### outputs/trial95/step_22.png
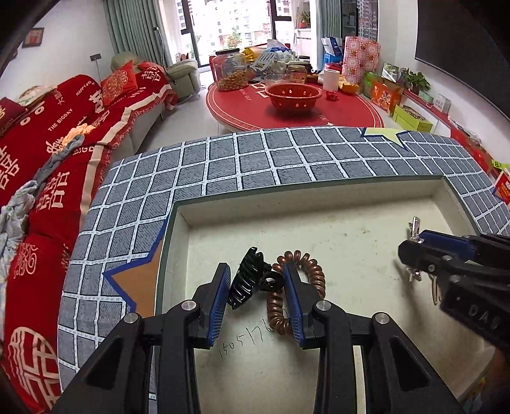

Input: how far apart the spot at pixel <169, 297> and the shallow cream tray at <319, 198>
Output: 0.139 m.
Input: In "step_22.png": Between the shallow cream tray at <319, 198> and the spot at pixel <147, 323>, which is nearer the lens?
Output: The spot at pixel <147, 323>.
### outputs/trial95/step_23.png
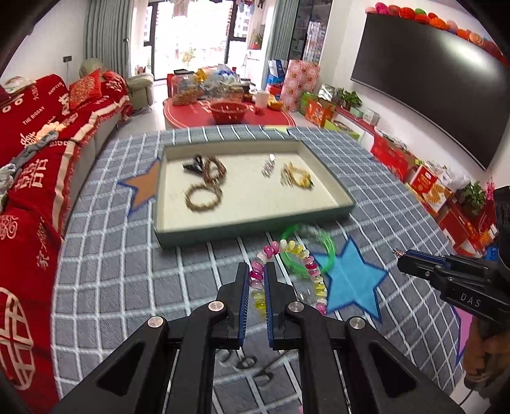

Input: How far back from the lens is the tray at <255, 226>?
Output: 0.240 m.
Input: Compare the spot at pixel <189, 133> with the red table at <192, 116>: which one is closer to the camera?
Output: The spot at pixel <189, 133>.
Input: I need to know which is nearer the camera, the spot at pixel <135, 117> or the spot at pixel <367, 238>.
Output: The spot at pixel <367, 238>.
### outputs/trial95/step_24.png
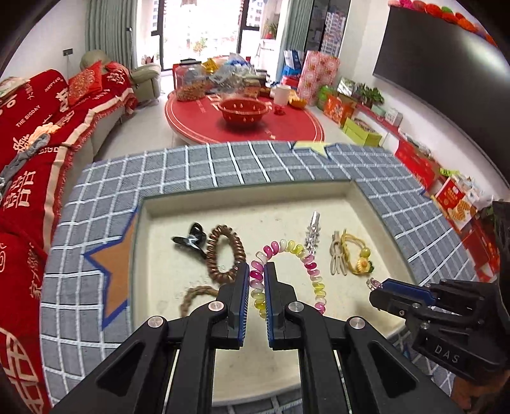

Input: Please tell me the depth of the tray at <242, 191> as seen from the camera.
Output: 0.232 m.
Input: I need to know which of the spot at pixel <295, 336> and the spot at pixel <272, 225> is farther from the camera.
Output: The spot at pixel <272, 225>.
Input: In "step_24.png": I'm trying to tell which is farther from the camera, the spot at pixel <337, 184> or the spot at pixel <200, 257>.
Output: The spot at pixel <337, 184>.
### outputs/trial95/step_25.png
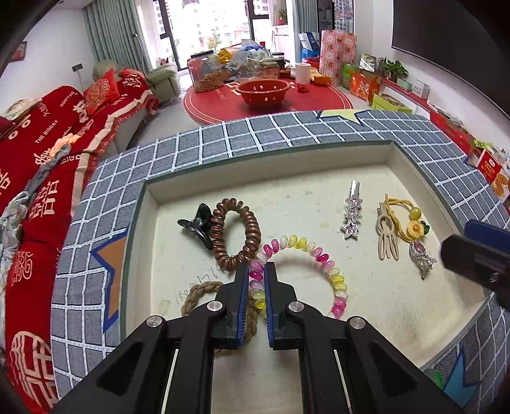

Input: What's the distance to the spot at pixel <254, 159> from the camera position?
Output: 0.181 m.
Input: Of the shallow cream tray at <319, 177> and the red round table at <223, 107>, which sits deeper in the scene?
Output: The red round table.
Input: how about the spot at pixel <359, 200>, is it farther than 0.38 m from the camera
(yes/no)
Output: No.
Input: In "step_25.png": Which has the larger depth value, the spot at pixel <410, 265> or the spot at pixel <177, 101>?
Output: The spot at pixel <177, 101>.
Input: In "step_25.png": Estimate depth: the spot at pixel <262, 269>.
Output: 0.131 m.
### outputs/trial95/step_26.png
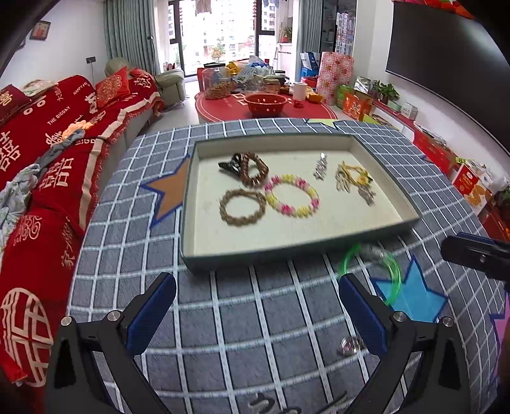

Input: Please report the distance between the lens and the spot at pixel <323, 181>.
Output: 0.272 m.
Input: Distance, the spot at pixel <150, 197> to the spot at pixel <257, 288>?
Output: 0.200 m.
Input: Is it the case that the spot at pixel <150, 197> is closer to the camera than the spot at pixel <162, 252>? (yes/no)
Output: No.
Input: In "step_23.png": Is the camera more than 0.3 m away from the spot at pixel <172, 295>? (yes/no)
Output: No.
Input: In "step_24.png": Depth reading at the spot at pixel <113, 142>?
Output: 1.290 m.
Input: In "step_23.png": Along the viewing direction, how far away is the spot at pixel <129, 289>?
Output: 0.181 m.
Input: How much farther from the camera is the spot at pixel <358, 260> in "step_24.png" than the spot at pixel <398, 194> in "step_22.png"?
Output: 0.044 m.
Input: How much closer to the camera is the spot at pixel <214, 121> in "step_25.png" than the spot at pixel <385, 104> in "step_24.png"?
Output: 1.047 m.
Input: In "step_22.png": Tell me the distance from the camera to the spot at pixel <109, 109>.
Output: 0.958 m.
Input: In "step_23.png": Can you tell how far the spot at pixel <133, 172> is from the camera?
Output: 0.317 m.
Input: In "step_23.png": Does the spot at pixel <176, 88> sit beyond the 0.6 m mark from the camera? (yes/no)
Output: Yes.
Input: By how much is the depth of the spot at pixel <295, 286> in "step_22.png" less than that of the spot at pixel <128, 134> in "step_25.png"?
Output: 1.091 m.
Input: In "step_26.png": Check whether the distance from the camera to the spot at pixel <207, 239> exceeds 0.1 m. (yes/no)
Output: Yes.
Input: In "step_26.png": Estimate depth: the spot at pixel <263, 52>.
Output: 3.301 m.
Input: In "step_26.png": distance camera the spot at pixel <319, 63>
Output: 2.207 m.
